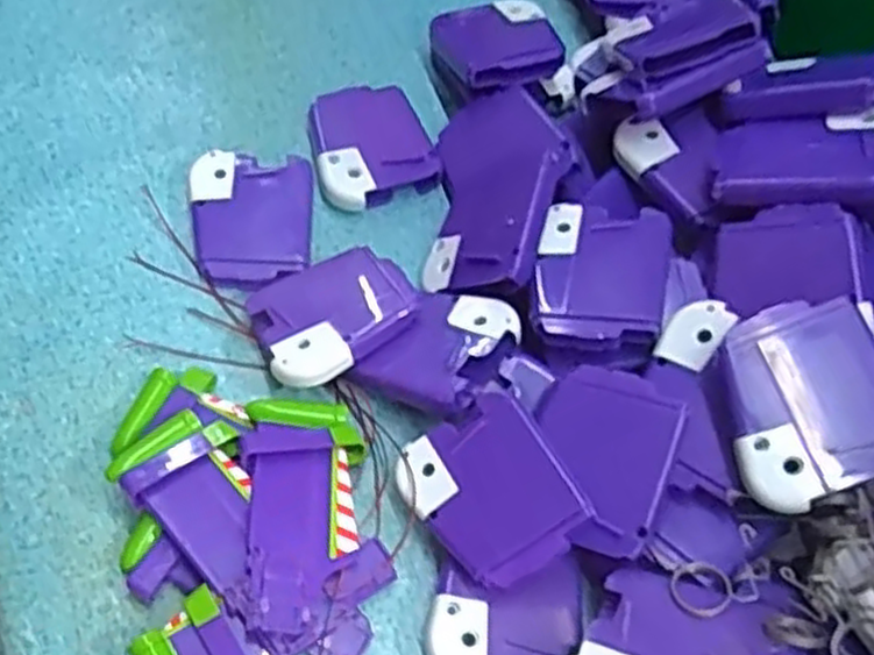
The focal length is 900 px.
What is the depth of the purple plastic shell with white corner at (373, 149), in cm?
39.9
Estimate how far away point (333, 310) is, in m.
0.342
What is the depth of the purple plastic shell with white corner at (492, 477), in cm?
31.2
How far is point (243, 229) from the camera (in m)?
0.366
